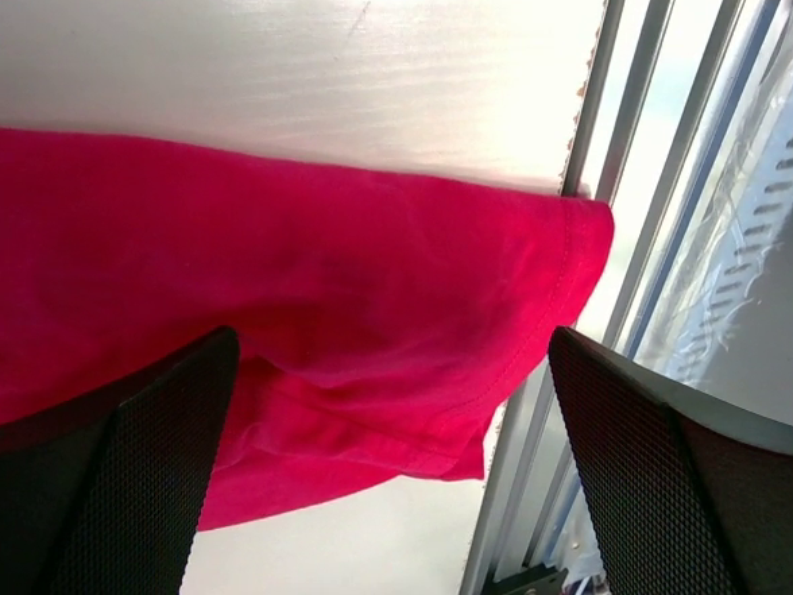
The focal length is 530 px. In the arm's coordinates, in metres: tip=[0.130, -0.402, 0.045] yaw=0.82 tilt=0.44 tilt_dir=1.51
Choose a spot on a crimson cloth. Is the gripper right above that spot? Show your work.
Crimson cloth: at (393, 301)
Where the gripper would land: (384, 323)
Error right in the picture ~ 0.003 m
Error up in the picture ~ 0.006 m
Picture right, in the arm's axes = (cos(yaw), sin(yaw)) = (cos(0.82), sin(0.82)) = (0.682, 0.731)
Picture up, in the arm's axes = (-sin(yaw), cos(yaw)) = (-0.731, 0.682)
Move = error right * picture right + error up * picture up = 0.003 * (0.682, 0.731) + 0.006 * (-0.731, 0.682) = (-0.002, 0.006) m
Target = tip + move = (0.130, -0.402) + (-0.002, 0.006) = (0.128, -0.396) m
Distance to move = sqrt((-0.002)**2 + 0.006**2) = 0.006 m
Lined up (within 0.02 m)? 0.006 < 0.02, so yes
